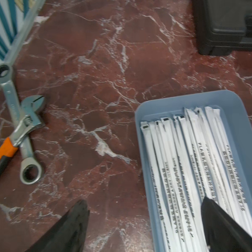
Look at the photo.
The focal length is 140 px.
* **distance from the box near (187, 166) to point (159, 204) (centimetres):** 7.3
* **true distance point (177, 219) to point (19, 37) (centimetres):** 49.3
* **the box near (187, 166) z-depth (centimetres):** 22.7
